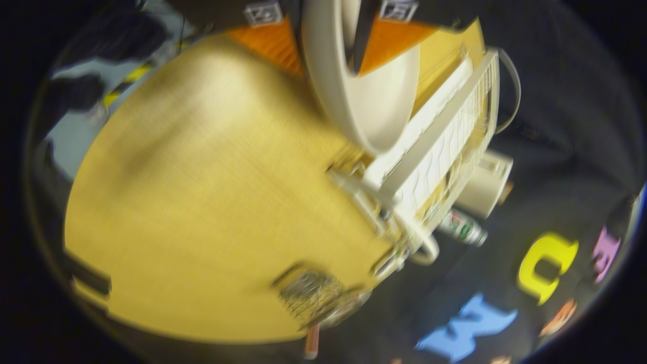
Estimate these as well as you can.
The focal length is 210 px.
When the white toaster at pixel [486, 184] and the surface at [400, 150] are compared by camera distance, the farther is the white toaster at pixel [486, 184].
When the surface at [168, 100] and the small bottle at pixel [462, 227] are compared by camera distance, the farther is the small bottle at pixel [462, 227].
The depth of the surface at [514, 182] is 64.2 cm.
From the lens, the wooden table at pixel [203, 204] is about 16.0 cm away.
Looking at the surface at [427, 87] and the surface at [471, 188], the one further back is the surface at [471, 188].
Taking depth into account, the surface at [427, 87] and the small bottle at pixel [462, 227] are 38.6 cm apart.
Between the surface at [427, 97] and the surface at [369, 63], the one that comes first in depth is the surface at [369, 63].
